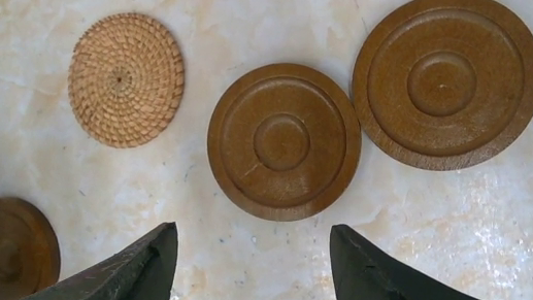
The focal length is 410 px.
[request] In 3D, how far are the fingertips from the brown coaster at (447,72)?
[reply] about 17.7 cm
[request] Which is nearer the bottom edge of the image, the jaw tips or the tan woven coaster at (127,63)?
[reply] the jaw tips
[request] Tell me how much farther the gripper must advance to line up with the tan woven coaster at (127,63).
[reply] about 19.2 cm
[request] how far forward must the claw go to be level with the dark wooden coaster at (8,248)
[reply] about 10.0 cm
